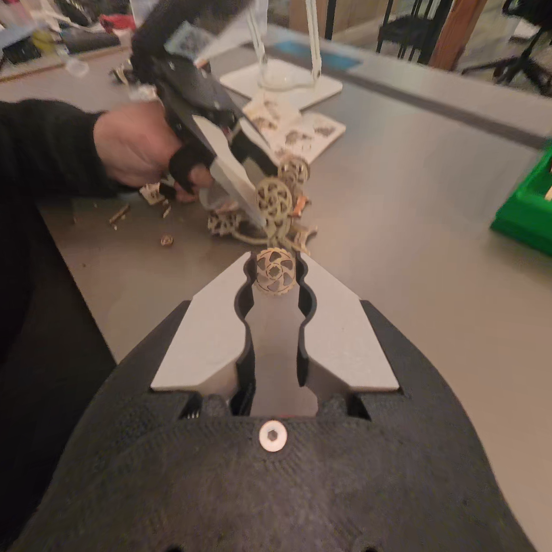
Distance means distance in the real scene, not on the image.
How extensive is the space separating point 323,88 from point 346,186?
294mm

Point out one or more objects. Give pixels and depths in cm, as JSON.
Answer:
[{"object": "flat spoked wooden disc", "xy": [274, 273], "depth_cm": 15.5}]

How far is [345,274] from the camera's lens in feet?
0.76

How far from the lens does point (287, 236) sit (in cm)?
24.5

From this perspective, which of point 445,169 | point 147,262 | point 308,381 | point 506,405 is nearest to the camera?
point 308,381

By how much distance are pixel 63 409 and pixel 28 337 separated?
7.2cm

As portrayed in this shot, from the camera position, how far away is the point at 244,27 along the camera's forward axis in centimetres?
60.8

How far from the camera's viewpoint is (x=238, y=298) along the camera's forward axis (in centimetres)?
9.5

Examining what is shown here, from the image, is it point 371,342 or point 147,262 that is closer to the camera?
point 371,342

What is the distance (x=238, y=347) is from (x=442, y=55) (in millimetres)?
3066

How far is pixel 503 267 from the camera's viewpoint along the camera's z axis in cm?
22.9

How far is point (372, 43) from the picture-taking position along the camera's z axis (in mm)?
2634

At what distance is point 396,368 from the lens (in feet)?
0.22

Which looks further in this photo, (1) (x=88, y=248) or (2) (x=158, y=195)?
(2) (x=158, y=195)

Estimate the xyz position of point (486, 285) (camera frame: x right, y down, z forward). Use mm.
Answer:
(200, 9, 219)

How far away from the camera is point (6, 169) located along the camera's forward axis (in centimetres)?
23.5

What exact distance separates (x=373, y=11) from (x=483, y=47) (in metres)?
1.45

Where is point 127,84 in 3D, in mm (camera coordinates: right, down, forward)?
(-323, -417, 504)
